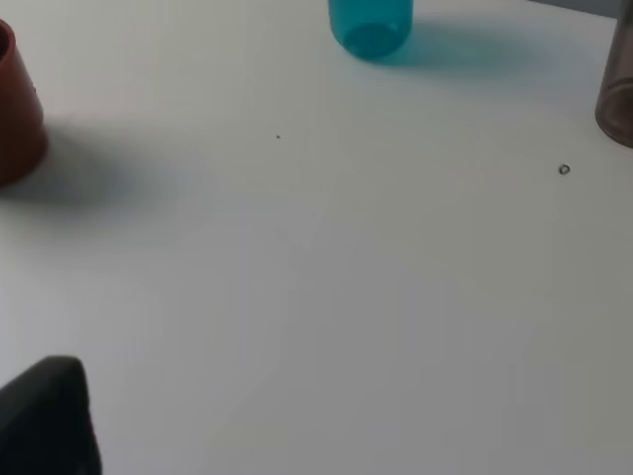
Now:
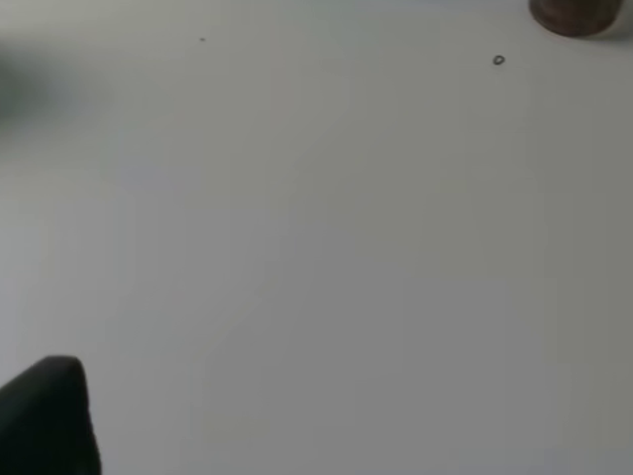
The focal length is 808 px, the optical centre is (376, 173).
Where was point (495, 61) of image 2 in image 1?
[560, 171]
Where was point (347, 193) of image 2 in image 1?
[407, 299]
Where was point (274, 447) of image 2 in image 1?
out of view
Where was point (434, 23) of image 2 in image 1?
[500, 128]
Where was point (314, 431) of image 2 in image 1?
out of view
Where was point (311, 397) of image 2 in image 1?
out of view
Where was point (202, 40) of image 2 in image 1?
[276, 136]
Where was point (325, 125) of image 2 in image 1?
[388, 227]
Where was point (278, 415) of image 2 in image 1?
out of view
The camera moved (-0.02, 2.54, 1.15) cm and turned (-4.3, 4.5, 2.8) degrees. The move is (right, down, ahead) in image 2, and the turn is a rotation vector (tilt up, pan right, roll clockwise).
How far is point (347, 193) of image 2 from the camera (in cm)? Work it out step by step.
Same point in image 1: (407, 299)
Lens distortion: small
Without the rotation = (407, 299) rotated by (4.3, -4.5, -2.8) degrees = (348, 237)
Parallax in y = 237 - 193 = 44 px
Pixels from centre = 237 - 173 = 64 px
Depth = (focal length * move down - pixels from centre * move ahead) / parallax = (808 * 2.54 - 64 * 1.15) / 44 = (2052.32 - 73.6) / 44 = 1978.72 / 44 = 45.0 cm
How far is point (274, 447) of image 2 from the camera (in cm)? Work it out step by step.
Same point in image 1: out of view, so can't triangulate
Depth by eye: about 36.1 cm
